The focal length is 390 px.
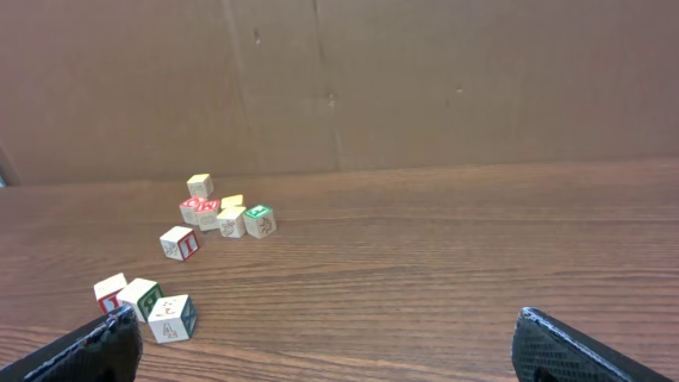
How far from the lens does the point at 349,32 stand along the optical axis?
1.816 ft

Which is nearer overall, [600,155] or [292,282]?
[292,282]

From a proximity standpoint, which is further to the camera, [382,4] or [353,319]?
[382,4]

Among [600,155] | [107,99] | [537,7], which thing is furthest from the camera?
[107,99]

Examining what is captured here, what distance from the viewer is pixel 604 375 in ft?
0.221

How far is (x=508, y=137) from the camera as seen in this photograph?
22.61 inches

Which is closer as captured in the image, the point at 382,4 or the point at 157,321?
the point at 157,321

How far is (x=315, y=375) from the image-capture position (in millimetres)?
302

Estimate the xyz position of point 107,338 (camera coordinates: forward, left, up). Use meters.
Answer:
(0.080, 0.049, -0.031)

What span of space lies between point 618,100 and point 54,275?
0.775 metres

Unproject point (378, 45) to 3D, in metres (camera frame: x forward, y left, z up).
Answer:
(0.553, -0.055, 0.208)

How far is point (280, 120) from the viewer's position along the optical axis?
639mm

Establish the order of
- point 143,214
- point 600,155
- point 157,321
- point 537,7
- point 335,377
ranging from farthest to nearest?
1. point 143,214
2. point 600,155
3. point 537,7
4. point 157,321
5. point 335,377

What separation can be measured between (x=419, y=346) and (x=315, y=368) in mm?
86

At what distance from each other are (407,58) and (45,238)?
0.617 metres

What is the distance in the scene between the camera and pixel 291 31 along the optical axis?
569 millimetres

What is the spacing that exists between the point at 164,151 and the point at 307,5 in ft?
1.275

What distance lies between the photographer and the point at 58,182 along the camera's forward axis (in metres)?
0.833

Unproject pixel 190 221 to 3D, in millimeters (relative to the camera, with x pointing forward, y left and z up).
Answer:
(552, 217, -45)

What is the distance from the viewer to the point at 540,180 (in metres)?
0.532

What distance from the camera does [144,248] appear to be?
514 millimetres

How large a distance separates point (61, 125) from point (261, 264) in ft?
2.021

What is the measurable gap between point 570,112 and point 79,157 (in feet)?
2.962
